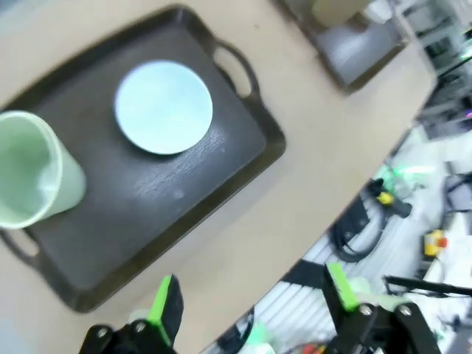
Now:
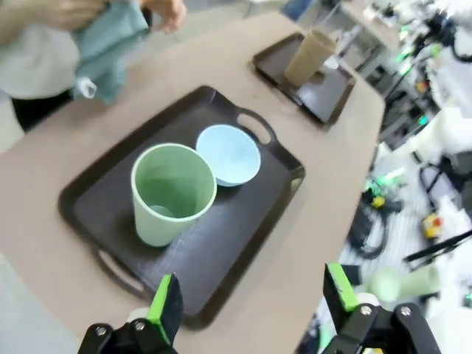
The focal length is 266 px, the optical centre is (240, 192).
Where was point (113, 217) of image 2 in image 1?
hidden
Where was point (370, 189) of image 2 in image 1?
[382, 180]
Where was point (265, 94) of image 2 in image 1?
[273, 27]
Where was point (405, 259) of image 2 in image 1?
[385, 277]
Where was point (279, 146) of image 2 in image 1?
[259, 102]
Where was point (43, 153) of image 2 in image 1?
out of view
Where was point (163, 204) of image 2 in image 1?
hidden
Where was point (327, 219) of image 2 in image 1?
[296, 215]
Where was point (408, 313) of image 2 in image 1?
on the gripper
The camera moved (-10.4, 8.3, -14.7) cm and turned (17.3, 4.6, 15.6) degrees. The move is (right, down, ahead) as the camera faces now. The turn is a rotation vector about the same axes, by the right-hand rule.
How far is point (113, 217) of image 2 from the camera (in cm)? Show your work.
Match in image 1: hidden, so can't triangulate
Estimated depth ≈ 36.6 cm
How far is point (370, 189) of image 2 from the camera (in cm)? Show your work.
Match in image 1: (382, 180)
Lens distortion: too large to triangulate
Estimated depth ≈ 85.1 cm
